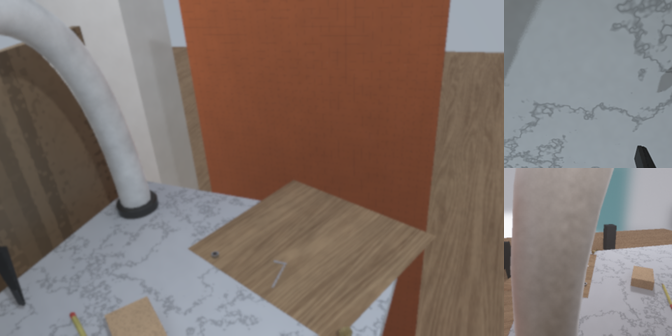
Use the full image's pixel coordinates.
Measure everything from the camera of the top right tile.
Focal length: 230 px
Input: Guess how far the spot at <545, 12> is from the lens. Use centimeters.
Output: 10.2
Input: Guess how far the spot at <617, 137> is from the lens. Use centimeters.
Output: 15.6
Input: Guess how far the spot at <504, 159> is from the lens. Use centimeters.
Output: 15.9
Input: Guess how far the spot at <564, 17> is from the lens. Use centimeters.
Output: 10.4
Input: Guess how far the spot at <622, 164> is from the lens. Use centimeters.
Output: 17.5
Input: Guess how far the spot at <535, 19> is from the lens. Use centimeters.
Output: 10.3
